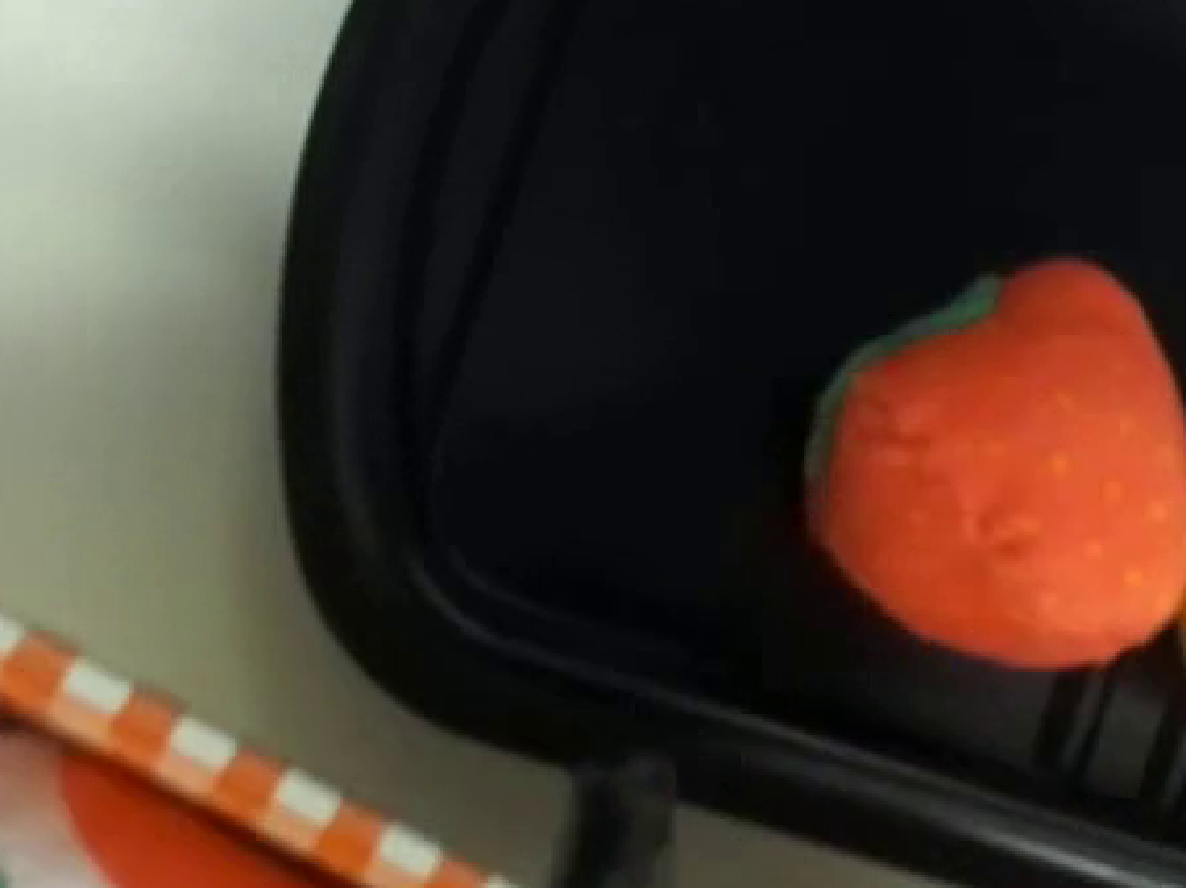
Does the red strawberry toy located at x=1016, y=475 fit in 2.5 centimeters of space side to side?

No.

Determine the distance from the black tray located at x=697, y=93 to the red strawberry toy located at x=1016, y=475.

8.0 centimeters.

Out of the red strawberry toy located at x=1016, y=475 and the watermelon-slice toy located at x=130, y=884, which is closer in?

The watermelon-slice toy.

